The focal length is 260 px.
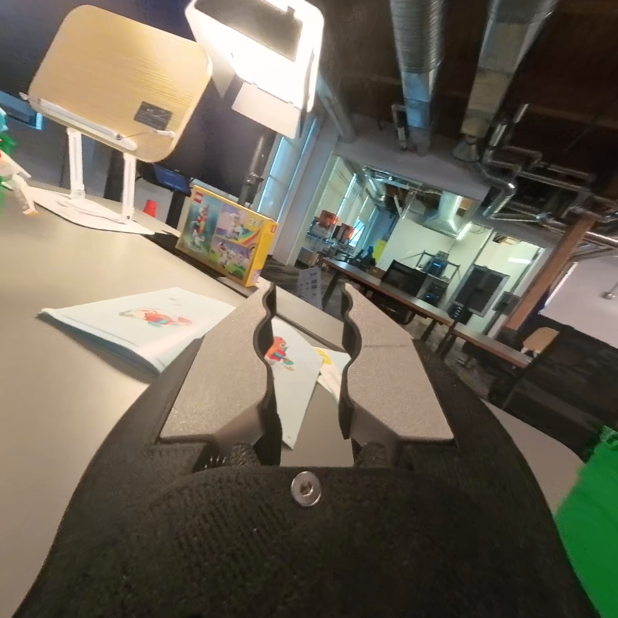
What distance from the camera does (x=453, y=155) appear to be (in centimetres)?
397.0

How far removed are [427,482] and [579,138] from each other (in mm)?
4620

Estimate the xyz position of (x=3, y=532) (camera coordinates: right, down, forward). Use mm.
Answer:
(-123, 90, 105)

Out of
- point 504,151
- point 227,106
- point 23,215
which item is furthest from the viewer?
point 504,151

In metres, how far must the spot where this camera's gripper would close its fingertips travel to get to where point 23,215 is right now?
0.521

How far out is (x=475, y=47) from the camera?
104.00 inches

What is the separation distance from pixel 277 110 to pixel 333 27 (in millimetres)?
3725

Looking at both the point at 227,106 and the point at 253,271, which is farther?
the point at 227,106

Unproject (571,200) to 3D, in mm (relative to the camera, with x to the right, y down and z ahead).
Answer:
(3990, -1654, 3937)

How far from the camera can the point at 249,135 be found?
1.950 metres

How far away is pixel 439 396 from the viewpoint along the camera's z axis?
0.238ft

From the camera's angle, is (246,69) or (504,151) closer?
(246,69)

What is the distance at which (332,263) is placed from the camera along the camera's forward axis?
238.1cm

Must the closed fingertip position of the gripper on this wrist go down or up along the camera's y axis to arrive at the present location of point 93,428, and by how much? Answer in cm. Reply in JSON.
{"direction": "down", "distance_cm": 8.5}

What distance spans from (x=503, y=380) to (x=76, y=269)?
2163 mm

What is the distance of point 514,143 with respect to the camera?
361.8cm

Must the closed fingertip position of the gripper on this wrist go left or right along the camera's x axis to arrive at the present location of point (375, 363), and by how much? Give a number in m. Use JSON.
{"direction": "right", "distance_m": 0.022}

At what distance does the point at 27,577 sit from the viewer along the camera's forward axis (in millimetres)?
97

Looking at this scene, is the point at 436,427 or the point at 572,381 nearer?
the point at 436,427

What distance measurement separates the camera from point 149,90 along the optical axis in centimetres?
48.0

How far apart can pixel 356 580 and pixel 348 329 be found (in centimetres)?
7.2

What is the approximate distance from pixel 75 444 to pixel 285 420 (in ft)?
0.454

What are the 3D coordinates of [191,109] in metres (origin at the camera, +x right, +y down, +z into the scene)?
(-0.214, -0.364, 0.473)

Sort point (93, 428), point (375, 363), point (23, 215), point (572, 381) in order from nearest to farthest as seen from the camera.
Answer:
point (375, 363)
point (93, 428)
point (23, 215)
point (572, 381)

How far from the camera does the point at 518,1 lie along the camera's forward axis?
178.2 centimetres

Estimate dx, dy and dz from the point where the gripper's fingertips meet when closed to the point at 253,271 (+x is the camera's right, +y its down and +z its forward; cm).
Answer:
(-11.4, -6.3, 37.8)

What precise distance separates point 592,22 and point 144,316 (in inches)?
152.88
